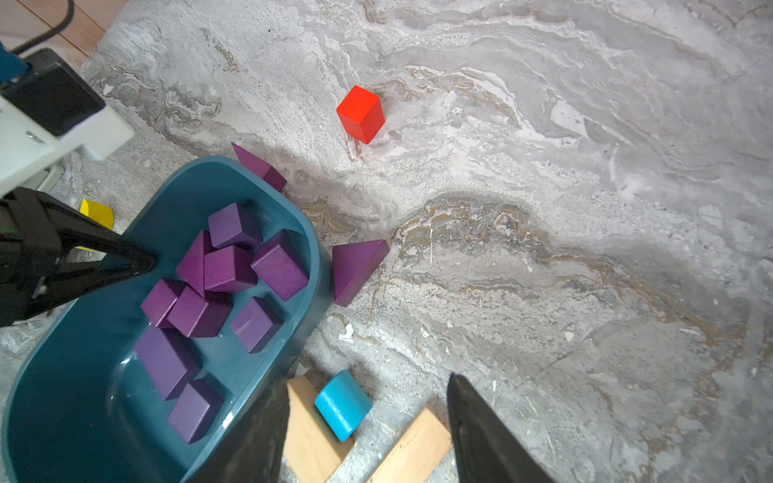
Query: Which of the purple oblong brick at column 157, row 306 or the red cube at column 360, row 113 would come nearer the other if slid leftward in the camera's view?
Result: the red cube
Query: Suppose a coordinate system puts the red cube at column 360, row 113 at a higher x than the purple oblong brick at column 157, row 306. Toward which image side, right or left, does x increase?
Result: right
